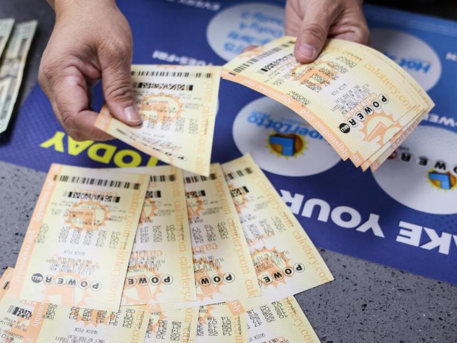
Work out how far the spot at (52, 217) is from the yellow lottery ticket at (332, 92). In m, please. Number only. 0.210
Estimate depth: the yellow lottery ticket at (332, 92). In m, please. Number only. 0.497
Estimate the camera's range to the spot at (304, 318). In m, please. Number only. 0.494
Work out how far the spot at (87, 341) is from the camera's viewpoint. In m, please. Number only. 0.486
